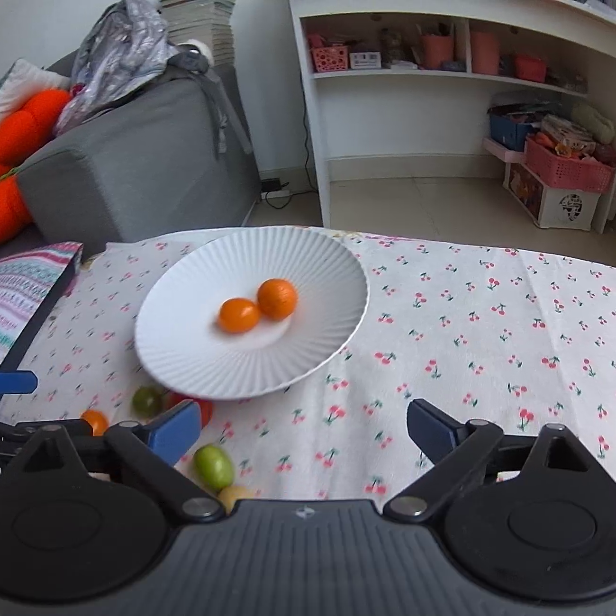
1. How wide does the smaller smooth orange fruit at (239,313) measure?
36 mm
